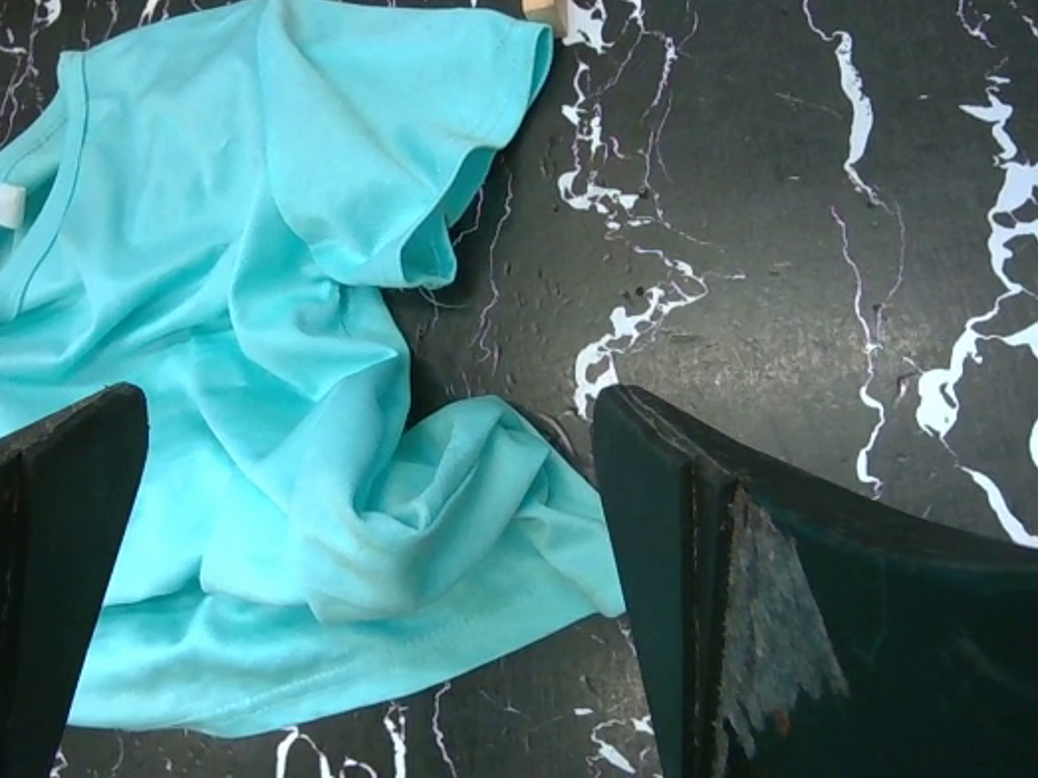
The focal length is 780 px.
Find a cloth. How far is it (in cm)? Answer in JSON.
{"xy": [255, 574], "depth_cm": 27.2}
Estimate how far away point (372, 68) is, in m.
0.325
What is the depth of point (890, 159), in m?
0.257
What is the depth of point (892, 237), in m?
0.253
